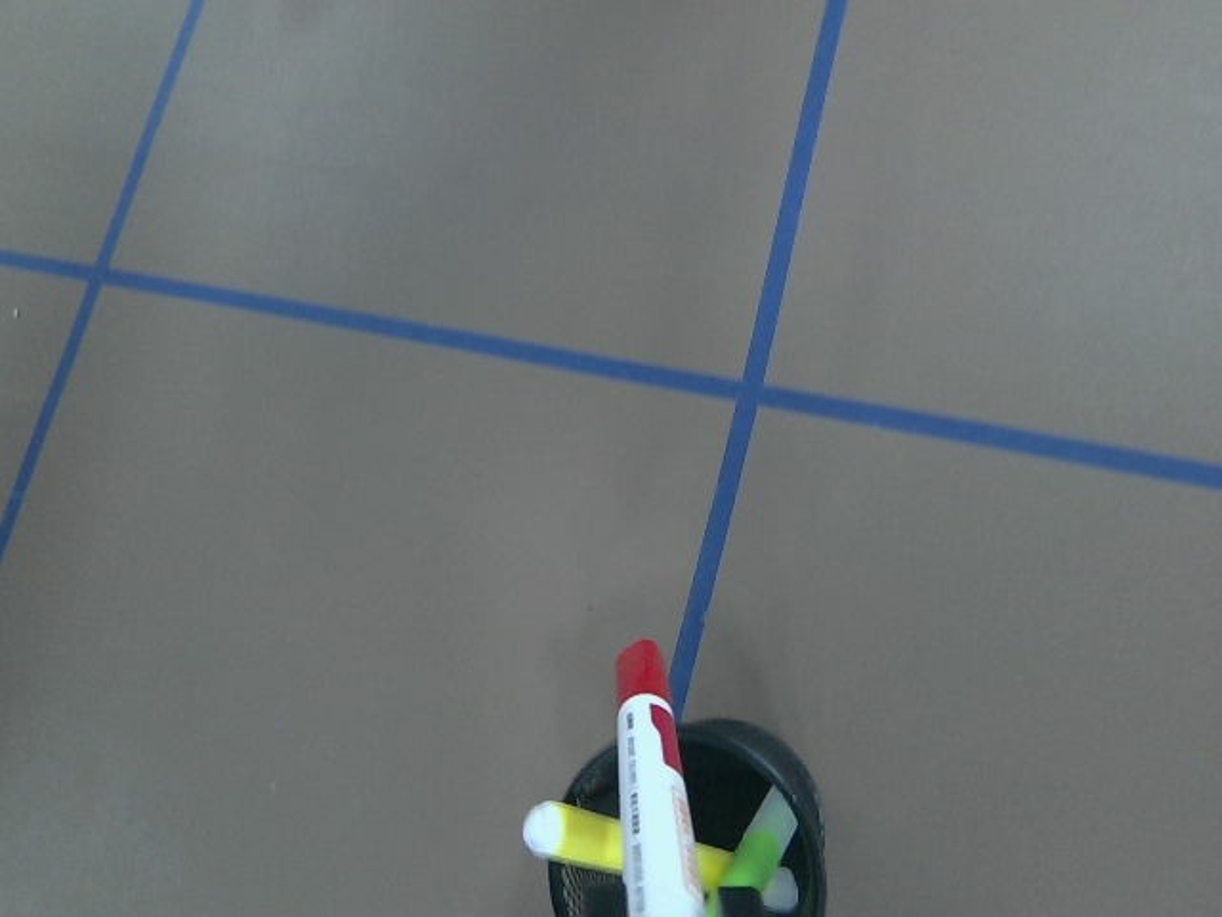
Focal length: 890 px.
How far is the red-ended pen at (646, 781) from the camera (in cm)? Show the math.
Physical span ≈ 1.5 cm
Edges: (619, 785), (682, 776)
Span in the image = √((682 − 619)² + (785 − 776)²) = 64 px
Depth = focal length × physical span ÷ span in the image = 890 × 1.5 ÷ 64 = 20.9 cm
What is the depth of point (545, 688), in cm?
40.7
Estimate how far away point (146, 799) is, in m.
0.450
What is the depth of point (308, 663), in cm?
44.2
